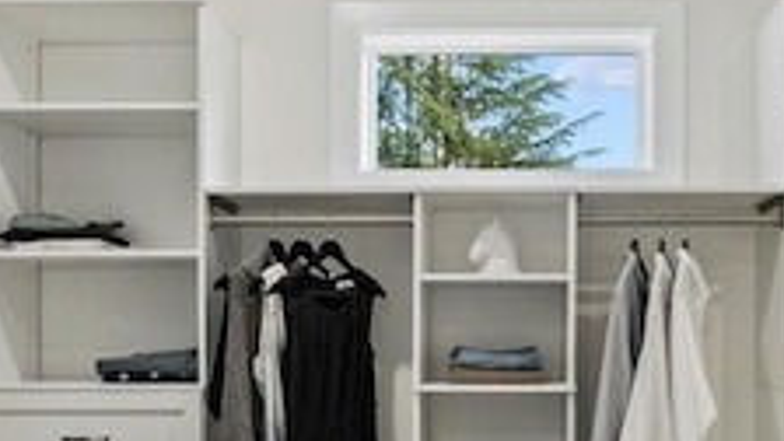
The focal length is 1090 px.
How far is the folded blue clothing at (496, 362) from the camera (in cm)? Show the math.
Edges: (448, 362), (544, 363)
Real size ≈ 28.3 cm
Apparent size = √((544 − 448)² + (363 − 362)²) = 96 px
Depth = focal length × real size ÷ apparent size = 1090 × 28.3 ÷ 96 = 321.3 cm
